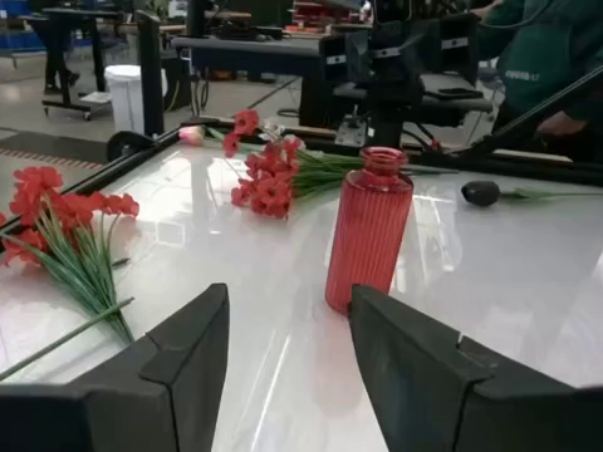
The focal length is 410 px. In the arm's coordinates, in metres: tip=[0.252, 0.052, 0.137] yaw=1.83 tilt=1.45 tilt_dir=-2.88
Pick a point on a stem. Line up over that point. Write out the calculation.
Stem: at (121, 305)
Spot straight below the gripper: below the image
Offset right in the image ≈ -0.111 m
Offset up in the image ≈ 0.171 m
Image right, in the arm's axes = (cos(yaw), sin(yaw)) = (cos(1.83), sin(1.83)) = (-0.256, 0.967)
Image up, in the arm's axes = (-sin(yaw), cos(yaw)) = (-0.967, -0.256)
Move = offset right * image right + offset up * image up = -0.111 * (-0.256, 0.967) + 0.171 * (-0.967, -0.256) = (-0.137, -0.151) m
Goal = tip + move = (0.252, 0.052) + (-0.137, -0.151) = (0.115, -0.099) m
Length of the move = sqrt((-0.137)^2 + (-0.151)^2) = 0.204 m
Lined up before moving (within 0.02 m)? 0.204 >= 0.02, so no
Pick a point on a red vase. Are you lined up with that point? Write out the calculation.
Red vase: at (378, 188)
Spot straight below the gripper: below the image
Offset right in the image ≈ 0.082 m
Offset up in the image ≈ 0.192 m
Image right, in the arm's axes = (cos(yaw), sin(yaw)) = (cos(1.83), sin(1.83)) = (-0.256, 0.967)
Image up, in the arm's axes = (-sin(yaw), cos(yaw)) = (-0.967, -0.256)
Move = offset right * image right + offset up * image up = 0.082 * (-0.256, 0.967) + 0.192 * (-0.967, -0.256) = (-0.207, 0.030) m
Goal = tip + move = (0.252, 0.052) + (-0.207, 0.030) = (0.045, 0.082) m
Length of the move = sqrt((-0.207)^2 + 0.030^2) = 0.209 m
Lined up (within 0.02 m)? 0.209 >= 0.02, so no
